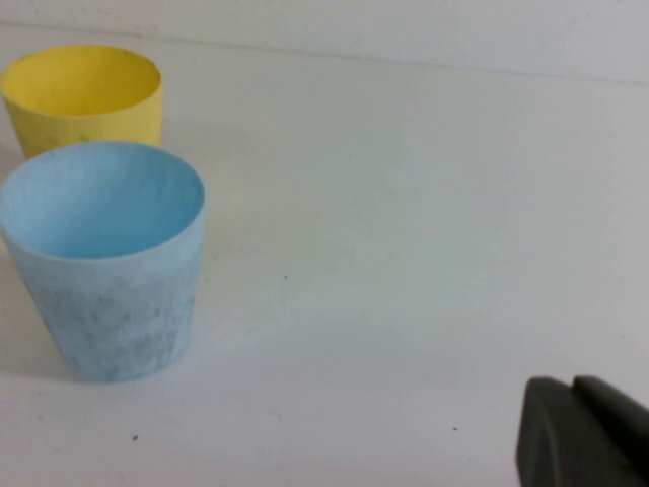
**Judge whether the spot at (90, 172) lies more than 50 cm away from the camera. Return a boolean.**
false

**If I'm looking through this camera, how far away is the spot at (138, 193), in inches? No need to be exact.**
about 11 in

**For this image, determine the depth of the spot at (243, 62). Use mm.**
about 517 mm

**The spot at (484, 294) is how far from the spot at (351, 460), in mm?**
about 129 mm

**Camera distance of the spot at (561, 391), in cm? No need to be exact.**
about 11 cm

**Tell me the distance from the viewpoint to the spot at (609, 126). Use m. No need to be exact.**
about 0.49 m

